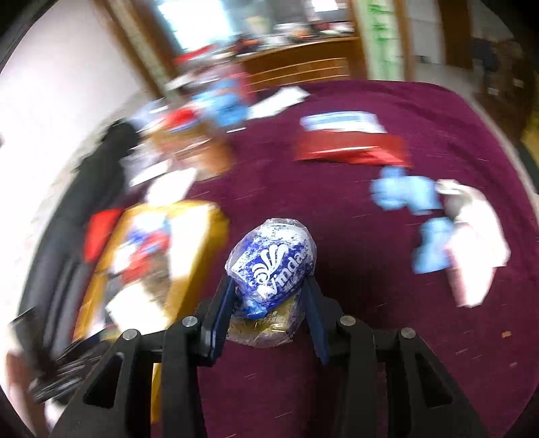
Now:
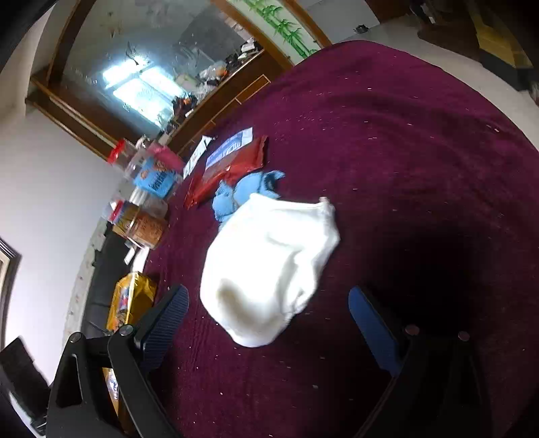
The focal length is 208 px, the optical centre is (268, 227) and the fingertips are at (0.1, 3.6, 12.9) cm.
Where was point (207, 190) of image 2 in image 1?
[333, 154]
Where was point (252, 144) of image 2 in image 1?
[390, 138]
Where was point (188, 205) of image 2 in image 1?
[299, 157]
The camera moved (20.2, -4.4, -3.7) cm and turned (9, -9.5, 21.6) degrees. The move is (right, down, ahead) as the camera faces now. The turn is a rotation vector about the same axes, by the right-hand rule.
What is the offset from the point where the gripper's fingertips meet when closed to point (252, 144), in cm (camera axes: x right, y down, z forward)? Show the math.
In image 1: (390, 138)
Lens distortion: too large to triangulate
Depth ~ 29.7 cm
Right of the camera ~ -2.5 cm
Down from the camera ~ -12.5 cm
Offset = (right, down, depth) - fingertips = (-2.5, -12.5, 29.7) - (0.1, 3.6, 12.9) = (-2.6, -16.1, 16.8) cm
Between the fingers? no
